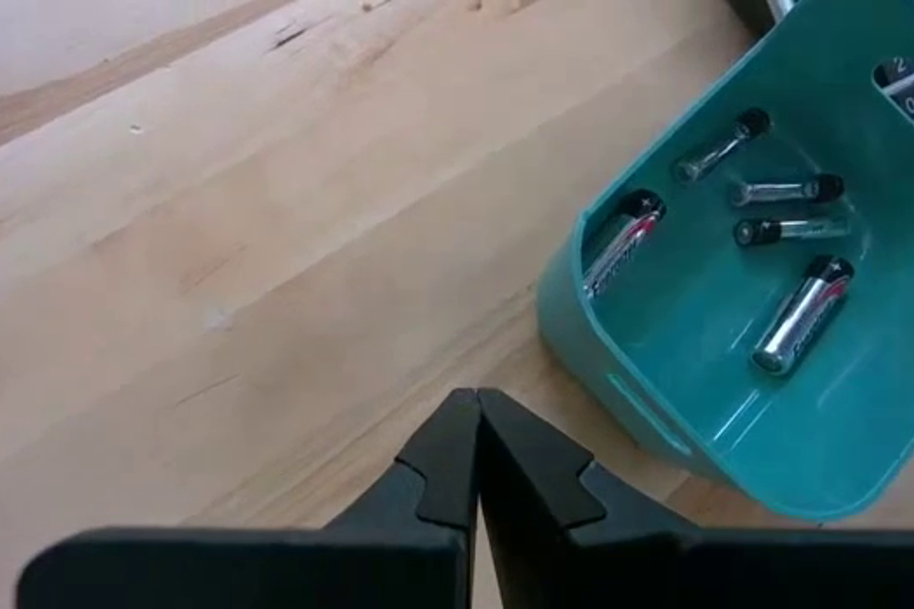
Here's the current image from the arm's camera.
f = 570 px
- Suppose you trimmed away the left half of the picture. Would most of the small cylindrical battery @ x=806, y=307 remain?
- Yes
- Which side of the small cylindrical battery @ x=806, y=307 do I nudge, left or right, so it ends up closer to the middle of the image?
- Right
